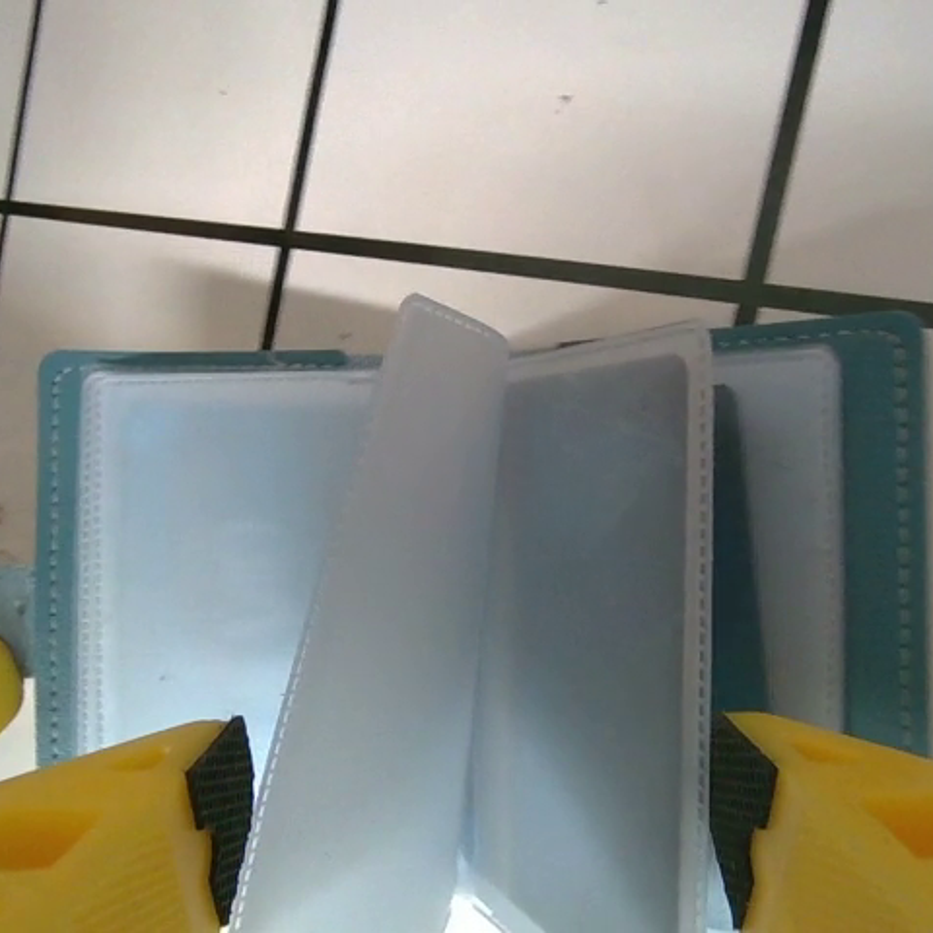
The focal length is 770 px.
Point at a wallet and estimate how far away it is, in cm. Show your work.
Position in the image: (457, 562)
Opposite edges: (35, 614), (924, 614)
Span in pixels = 924 − 35 = 889 px
Actual span ≈ 14.9 cm
Distance = focal length × actual span / span in pixels = 770 × 14.9 / 889 = 12.9 cm
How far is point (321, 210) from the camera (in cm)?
16.7
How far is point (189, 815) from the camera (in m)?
0.076
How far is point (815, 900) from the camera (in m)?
0.066
